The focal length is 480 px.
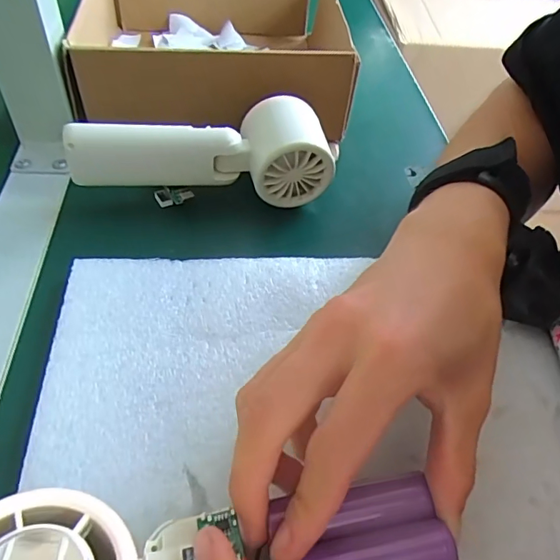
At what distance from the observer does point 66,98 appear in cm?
33.7

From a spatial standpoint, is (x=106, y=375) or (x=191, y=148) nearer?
(x=106, y=375)

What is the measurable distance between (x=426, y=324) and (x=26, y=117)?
12.59 inches

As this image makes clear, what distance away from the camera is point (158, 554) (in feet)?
0.531

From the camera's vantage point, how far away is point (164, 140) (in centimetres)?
29.7

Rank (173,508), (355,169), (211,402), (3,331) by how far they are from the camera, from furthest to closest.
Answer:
(355,169) > (3,331) > (211,402) > (173,508)

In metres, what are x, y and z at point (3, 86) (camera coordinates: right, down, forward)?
(-0.188, -0.132, 0.328)

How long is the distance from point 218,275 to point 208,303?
0.066ft

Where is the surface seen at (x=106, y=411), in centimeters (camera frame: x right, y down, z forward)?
(-8.0, 6.0, 22.1)

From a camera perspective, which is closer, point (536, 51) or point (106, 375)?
point (106, 375)

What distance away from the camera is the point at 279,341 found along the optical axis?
25.2 centimetres

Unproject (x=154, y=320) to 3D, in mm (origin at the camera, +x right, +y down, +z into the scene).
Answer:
(-66, 21, 254)

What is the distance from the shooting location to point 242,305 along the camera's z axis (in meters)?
0.266

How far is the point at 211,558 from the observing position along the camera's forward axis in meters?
0.149

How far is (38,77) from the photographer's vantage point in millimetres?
325

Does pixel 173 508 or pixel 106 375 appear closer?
pixel 173 508

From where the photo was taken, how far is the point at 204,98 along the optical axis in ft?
1.180

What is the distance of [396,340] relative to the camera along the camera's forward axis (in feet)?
0.512

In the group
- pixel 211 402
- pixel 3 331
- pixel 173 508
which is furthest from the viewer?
pixel 3 331

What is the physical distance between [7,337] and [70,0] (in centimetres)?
102.0

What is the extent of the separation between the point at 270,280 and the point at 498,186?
0.426 feet

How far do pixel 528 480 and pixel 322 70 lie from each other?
28.6 centimetres

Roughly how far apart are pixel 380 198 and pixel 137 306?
0.646ft
